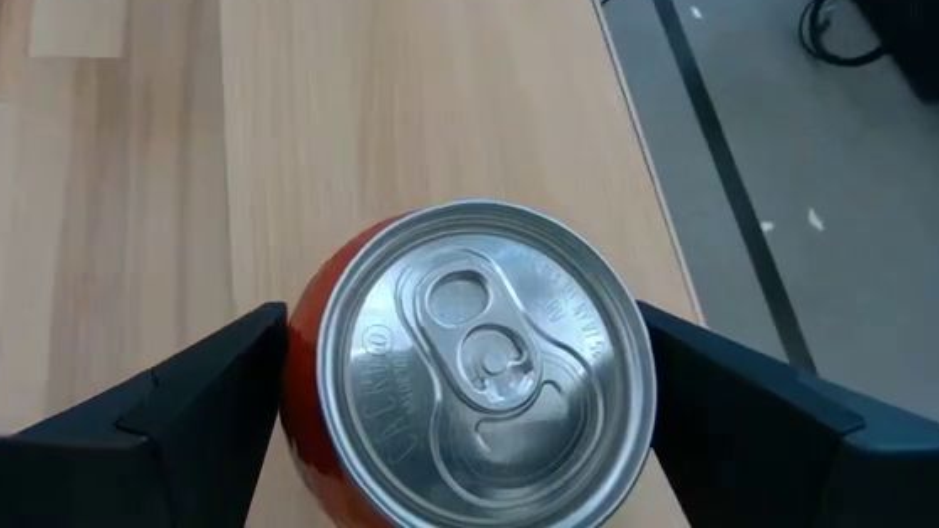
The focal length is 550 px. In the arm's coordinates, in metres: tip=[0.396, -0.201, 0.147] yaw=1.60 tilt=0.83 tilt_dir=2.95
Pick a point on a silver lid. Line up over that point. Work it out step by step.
Silver lid: pixel (488, 370)
Where the gripper would land: (462, 320)
Gap right in the picture ≈ -0.003 m
Gap up in the picture ≈ -0.014 m
Picture right, in the arm's axes = (cos(yaw), sin(yaw)) = (cos(1.60), sin(1.60)) = (-0.029, 1.000)
Picture up, in the arm's axes = (-sin(yaw), cos(yaw)) = (-1.000, -0.029)
Move = gap right * picture right + gap up * picture up = -0.003 * (-0.029, 1.000) + (-0.014) * (-1.000, -0.029) = (0.014, -0.003) m
Goal = tip + move = (0.396, -0.201) + (0.014, -0.003) = (0.410, -0.204) m
Length of the move = sqrt(0.014^2 + (-0.003)^2) = 0.014 m
Lined up before the move (within 0.02 m)? 0.014 < 0.02, so yes
